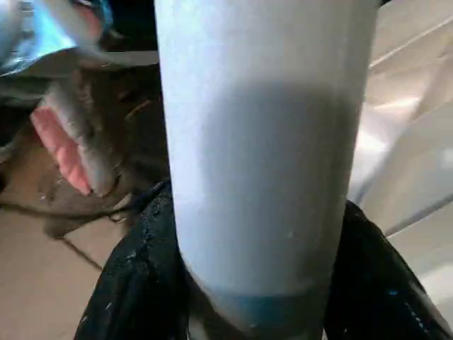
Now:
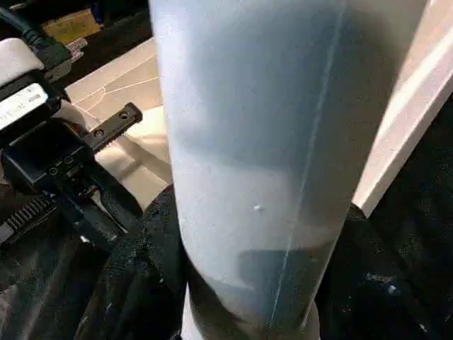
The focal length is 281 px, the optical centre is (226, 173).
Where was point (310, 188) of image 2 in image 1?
moved
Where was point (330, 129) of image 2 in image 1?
moved
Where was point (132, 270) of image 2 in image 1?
on the gripper
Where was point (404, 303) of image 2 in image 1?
on the gripper
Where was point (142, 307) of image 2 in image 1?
on the gripper
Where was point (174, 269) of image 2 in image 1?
on the gripper
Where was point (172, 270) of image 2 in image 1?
on the gripper
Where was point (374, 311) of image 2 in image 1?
on the gripper
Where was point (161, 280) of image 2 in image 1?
on the gripper
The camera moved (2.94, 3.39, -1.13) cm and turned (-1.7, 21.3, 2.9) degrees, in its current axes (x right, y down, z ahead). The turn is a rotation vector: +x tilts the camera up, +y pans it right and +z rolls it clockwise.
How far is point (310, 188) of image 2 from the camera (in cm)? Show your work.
Same point in image 1: it moved, so can't triangulate
Depth by eye ≈ 5.3 cm
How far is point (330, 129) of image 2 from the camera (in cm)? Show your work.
Same point in image 1: it moved, so can't triangulate
Depth by eye ≈ 4.7 cm
